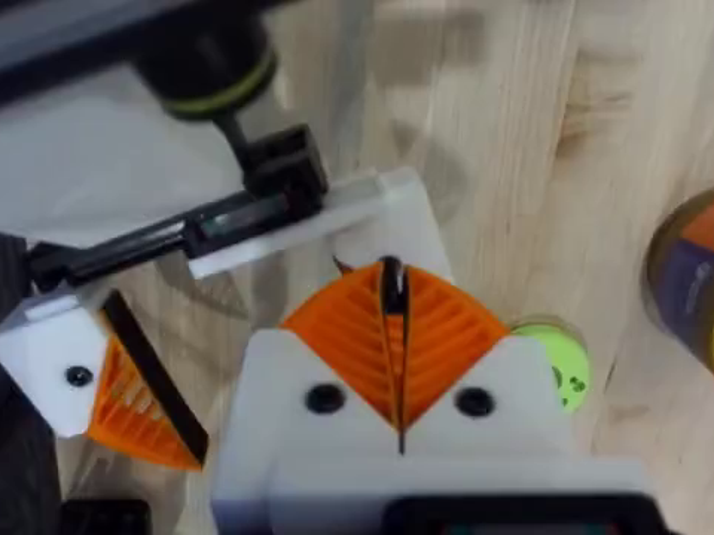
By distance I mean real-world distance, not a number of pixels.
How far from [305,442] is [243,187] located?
3.68 inches

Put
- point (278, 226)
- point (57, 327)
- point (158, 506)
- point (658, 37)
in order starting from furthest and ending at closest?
point (158, 506) → point (658, 37) → point (57, 327) → point (278, 226)

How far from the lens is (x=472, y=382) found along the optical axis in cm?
14.4

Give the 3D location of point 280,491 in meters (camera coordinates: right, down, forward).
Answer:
(-0.014, 0.042, 0.103)

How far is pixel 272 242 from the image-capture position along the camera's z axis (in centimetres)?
19.0

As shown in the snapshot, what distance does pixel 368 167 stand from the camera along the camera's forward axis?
1.221ft

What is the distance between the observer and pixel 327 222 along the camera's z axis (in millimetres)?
189

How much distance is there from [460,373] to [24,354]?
0.560 ft

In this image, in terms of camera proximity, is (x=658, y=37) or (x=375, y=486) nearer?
(x=375, y=486)

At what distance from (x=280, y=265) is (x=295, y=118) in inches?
4.15

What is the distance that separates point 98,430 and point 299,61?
0.237m

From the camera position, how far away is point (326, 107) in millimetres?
356

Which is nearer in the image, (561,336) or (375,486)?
(375,486)

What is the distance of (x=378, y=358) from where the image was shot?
0.531ft

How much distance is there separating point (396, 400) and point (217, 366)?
0.307 meters

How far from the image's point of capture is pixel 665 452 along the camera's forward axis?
487 millimetres

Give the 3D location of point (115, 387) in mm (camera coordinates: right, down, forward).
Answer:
(-102, 51, 238)

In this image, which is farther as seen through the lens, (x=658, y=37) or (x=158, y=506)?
(x=158, y=506)

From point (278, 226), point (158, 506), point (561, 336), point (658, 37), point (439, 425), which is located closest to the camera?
point (439, 425)

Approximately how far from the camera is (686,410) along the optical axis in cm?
47.0

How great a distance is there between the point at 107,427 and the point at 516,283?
0.957 ft

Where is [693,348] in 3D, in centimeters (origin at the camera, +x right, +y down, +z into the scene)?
(22.9, 5.5, 35.9)

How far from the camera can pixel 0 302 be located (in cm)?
130.1
